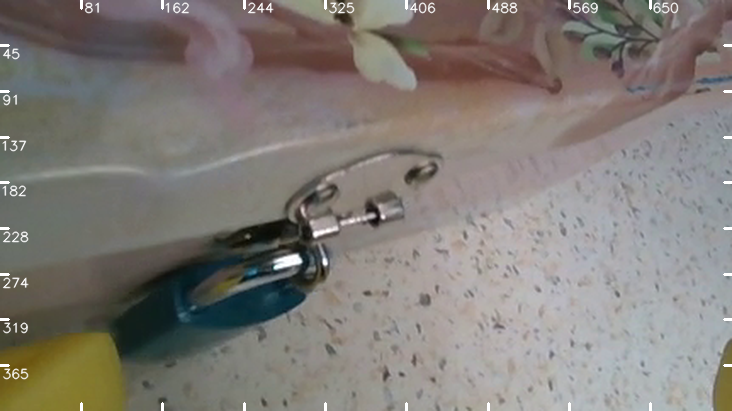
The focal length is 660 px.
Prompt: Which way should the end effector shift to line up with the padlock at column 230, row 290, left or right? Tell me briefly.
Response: Left, no doubt.

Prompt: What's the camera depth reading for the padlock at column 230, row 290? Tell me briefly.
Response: 95 mm.

